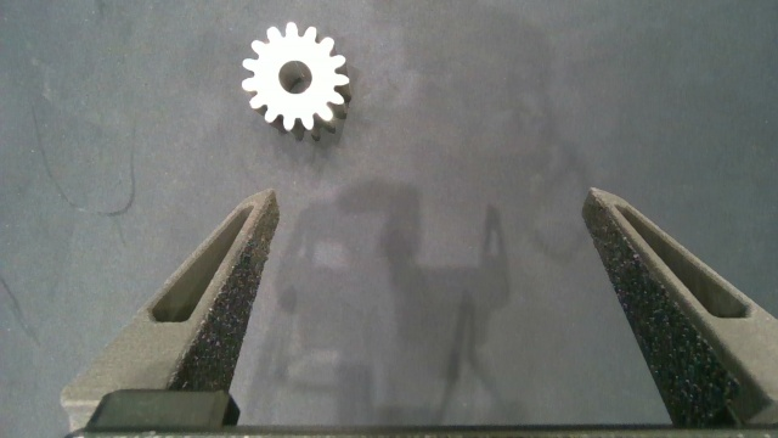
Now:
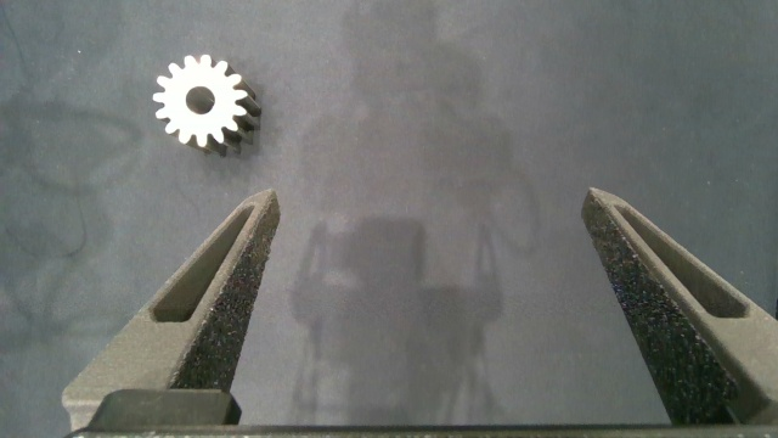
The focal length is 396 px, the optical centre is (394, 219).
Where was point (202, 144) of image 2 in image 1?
[288, 127]
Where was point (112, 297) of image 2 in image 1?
[151, 269]
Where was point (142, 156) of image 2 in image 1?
[211, 121]
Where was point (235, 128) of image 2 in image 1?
[328, 117]
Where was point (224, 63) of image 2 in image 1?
[330, 41]
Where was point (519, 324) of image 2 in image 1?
[572, 380]
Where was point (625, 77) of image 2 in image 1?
[746, 142]
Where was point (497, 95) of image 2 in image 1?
[607, 134]
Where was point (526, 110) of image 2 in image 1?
[633, 157]
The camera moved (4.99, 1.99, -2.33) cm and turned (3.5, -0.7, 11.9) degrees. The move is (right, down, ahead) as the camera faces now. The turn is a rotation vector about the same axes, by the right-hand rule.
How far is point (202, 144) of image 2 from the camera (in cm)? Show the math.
Same point in image 1: (288, 127)
Lens distortion: small
Corrected for the turn = (288, 127) rotated by (-3.5, 0.7, -11.9) degrees = (280, 175)
Disparity in x = 280 − 202 = 78 px
Pixels from centre = 280 − 394 = -114 px
Depth = (focal length × move right − pixels from centre × move ahead) / disparity = (396 × 4.99 − (-114) × (-2.33)) / 78 = (1976.04 − 265.62) / 78 = 1710.42 / 78 = 21.9 cm
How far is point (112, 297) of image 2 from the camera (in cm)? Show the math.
Same point in image 1: (151, 269)
Lens distortion: small
Corrected for the turn = (151, 269) rotated by (-3.5, 0.7, -11.9) degrees = (172, 342)
Disparity in x = 172 − 112 = 60 px
Pixels from centre = 172 − 394 = -222 px
Depth = (focal length × move right − pixels from centre × move ahead) / disparity = (396 × 4.99 − (-222) × (-2.33)) / 60 = (1976.04 − 517.26) / 60 = 1458.78 / 60 = 24.3 cm
